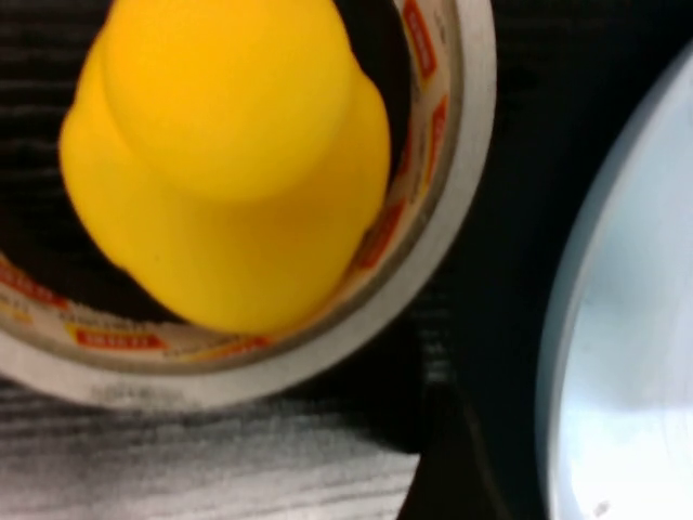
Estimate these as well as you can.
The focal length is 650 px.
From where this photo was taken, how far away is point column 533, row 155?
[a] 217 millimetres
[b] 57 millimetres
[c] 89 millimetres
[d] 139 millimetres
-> d
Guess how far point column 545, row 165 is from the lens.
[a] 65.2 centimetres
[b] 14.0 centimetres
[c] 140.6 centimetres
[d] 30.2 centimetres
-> b
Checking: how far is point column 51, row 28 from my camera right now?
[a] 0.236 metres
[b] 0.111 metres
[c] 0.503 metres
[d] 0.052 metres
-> b
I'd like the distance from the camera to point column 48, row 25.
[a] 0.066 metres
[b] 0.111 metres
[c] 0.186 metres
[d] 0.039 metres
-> b
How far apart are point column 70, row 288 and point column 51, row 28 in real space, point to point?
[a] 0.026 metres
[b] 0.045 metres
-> b
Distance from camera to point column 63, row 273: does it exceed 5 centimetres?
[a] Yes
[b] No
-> a
